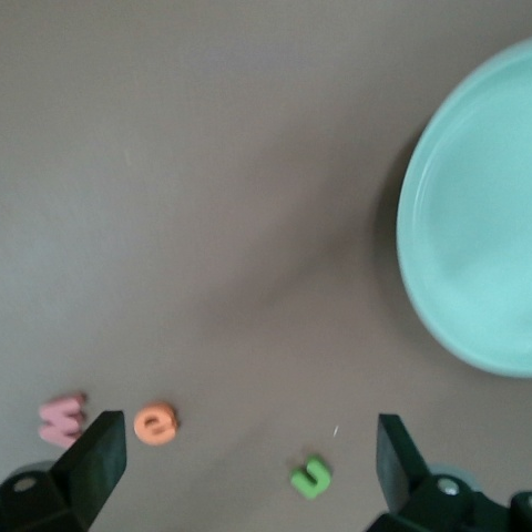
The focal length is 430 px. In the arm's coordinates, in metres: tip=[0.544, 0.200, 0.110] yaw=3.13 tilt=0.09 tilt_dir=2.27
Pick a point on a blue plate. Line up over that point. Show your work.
Blue plate: pixel (515, 232)
Where the gripper would land: (253, 327)
Error right in the image ≈ 0.168 m
Error up in the image ≈ 0.059 m
Image right, in the arm's axes = (cos(yaw), sin(yaw)) = (cos(3.13), sin(3.13)) = (-1.000, 0.012)
Image up, in the arm's axes = (-sin(yaw), cos(yaw)) = (-0.012, -1.000)
Move = error right × image right + error up × image up = 0.168 × (-1.000, 0.012) + 0.059 × (-0.012, -1.000) = (-0.169, -0.057) m
Target = tip + move = (0.544, 0.200) + (-0.169, -0.057) = (0.375, 0.143) m
Distance to move = √((-0.169)² + (-0.057)²) = 0.178 m
Lined up before moving (within 0.02 m)? 0.178 ≥ 0.02, so no
